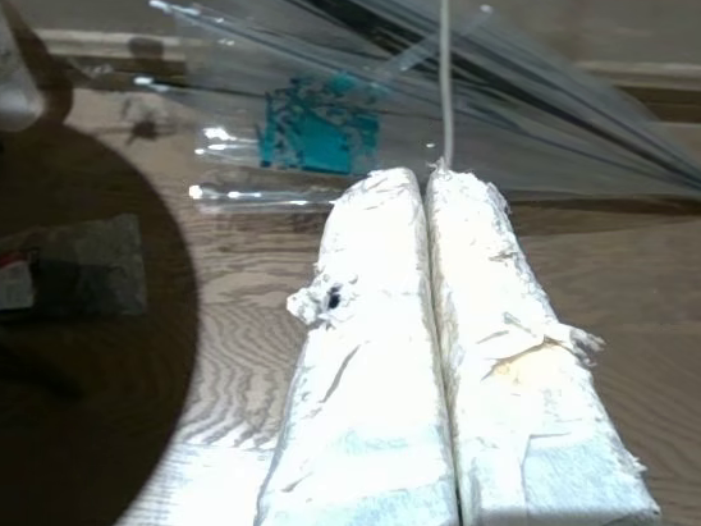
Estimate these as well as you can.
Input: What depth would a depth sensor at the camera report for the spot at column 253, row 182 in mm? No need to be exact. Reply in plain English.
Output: Maybe 802 mm.
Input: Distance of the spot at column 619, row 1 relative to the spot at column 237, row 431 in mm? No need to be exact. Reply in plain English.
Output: Around 530 mm.
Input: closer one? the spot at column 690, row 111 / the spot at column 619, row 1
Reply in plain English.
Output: The nearer one is the spot at column 619, row 1.
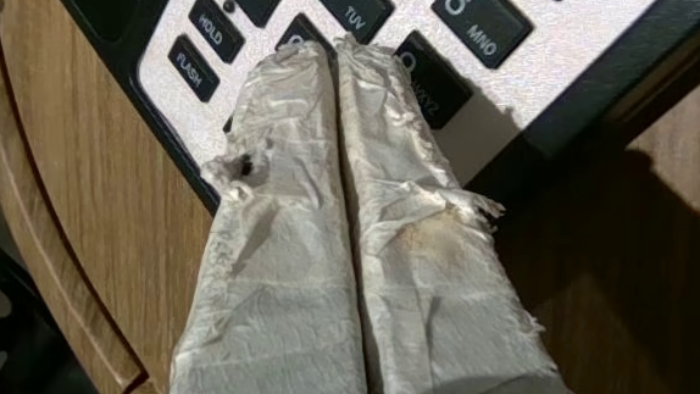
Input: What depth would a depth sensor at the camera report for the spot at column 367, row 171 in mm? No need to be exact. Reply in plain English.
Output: Maybe 101 mm.
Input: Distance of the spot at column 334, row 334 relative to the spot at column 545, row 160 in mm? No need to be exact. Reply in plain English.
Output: Around 58 mm.
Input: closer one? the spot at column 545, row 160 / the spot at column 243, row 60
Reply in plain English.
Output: The nearer one is the spot at column 545, row 160.
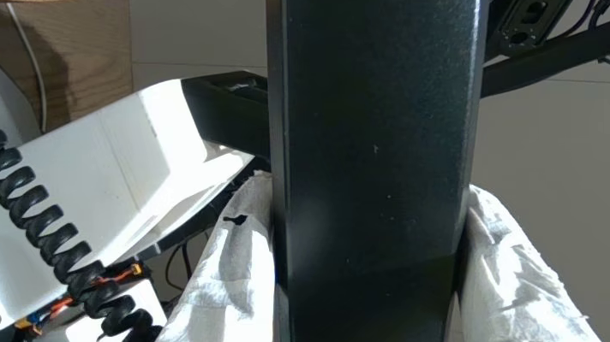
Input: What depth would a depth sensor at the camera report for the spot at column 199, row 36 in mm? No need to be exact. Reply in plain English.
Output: Maybe 1220 mm.
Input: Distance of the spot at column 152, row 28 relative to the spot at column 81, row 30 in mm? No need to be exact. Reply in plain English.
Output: Around 158 mm.
